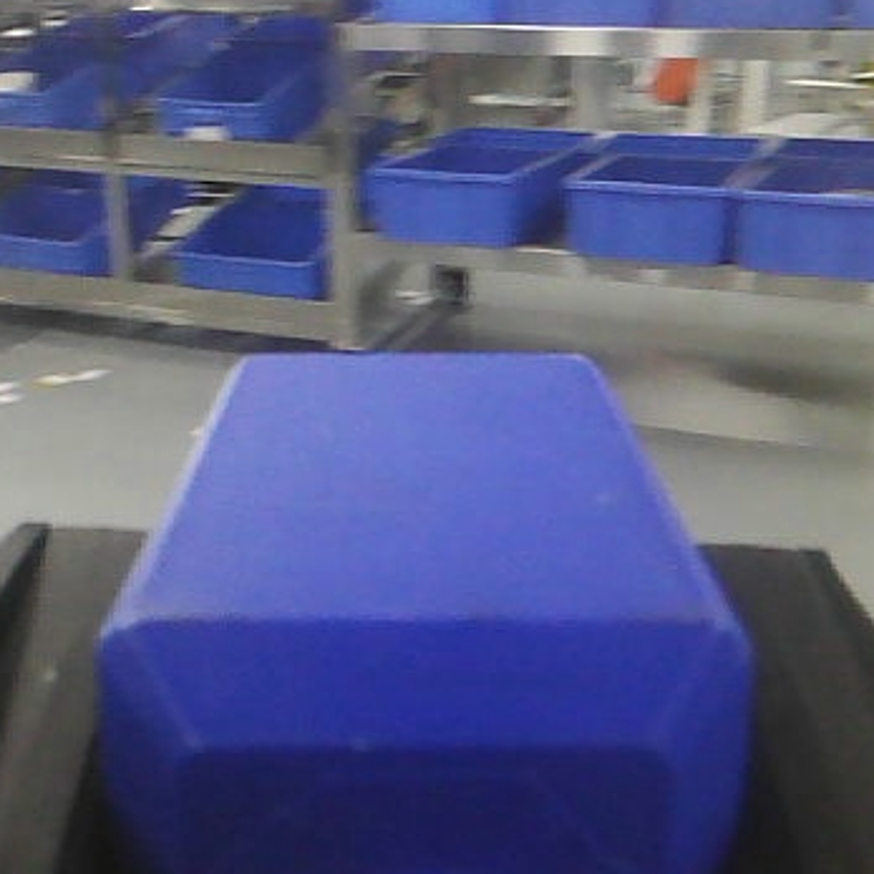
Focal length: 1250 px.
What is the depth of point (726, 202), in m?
2.378
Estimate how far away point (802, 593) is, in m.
0.101
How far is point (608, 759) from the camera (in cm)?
7.8
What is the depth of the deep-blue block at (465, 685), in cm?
8.3
